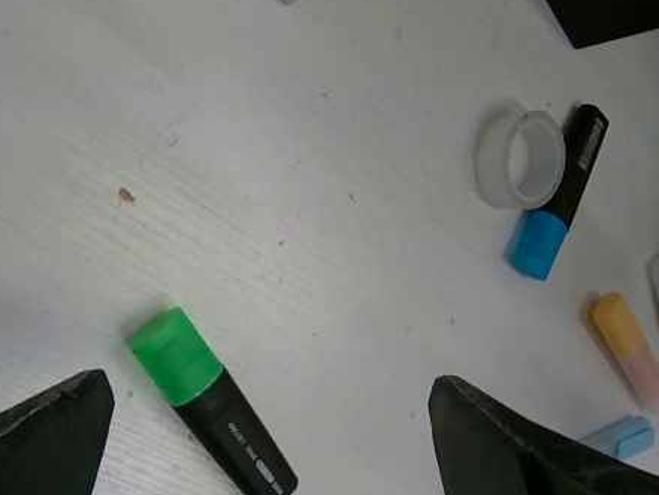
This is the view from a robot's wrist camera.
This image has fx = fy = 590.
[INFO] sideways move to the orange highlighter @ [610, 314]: 20.5 cm right
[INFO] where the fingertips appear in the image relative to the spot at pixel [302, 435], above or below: above
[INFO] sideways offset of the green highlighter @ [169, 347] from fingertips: 4.2 cm left
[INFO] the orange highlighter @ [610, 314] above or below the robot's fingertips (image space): above
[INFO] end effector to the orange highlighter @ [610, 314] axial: 15.3 cm
